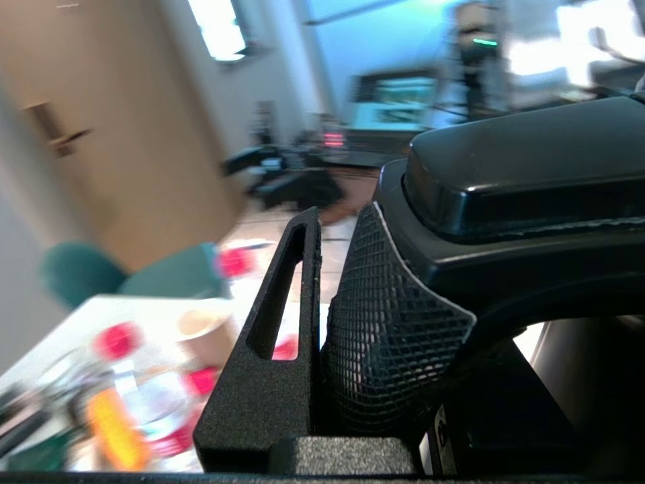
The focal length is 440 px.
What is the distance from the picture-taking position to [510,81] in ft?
4.66

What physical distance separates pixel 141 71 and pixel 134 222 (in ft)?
2.97

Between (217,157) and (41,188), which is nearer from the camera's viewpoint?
(41,188)

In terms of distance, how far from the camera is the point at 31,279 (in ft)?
6.45

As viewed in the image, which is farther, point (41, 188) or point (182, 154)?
point (182, 154)

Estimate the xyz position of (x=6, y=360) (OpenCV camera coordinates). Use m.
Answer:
(-1.344, 0.505, 1.844)

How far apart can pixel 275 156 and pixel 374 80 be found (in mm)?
478

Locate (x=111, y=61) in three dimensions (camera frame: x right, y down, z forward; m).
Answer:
(-1.169, -0.999, 2.425)

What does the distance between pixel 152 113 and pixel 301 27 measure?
128.0cm

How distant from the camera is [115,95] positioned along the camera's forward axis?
2.44 metres

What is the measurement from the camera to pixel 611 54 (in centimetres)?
119.1

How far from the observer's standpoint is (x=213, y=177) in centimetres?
311.1

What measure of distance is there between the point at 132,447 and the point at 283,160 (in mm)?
969

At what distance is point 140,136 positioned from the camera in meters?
2.58

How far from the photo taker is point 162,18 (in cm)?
279.6

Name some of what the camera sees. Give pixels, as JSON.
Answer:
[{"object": "lid", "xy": [566, 161]}]

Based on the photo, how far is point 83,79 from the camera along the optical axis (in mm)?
2271

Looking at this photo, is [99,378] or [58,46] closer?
[99,378]
